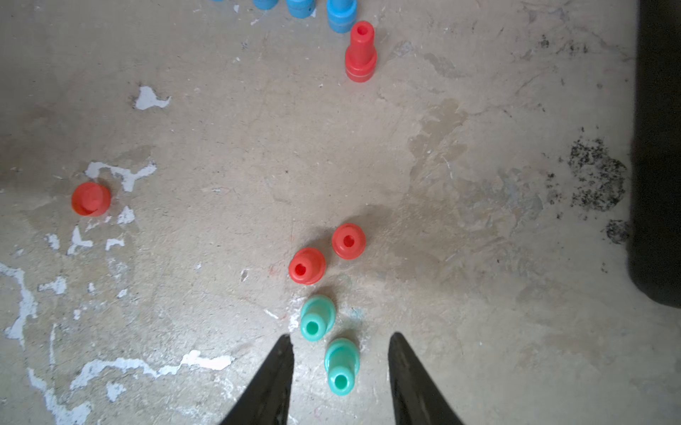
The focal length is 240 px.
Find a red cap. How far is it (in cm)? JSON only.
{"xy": [90, 198], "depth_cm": 20.1}
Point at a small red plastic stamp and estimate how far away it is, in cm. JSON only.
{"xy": [360, 54], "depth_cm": 18.3}
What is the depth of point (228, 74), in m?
0.213
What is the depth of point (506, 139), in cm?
20.1
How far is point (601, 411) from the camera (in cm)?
17.8
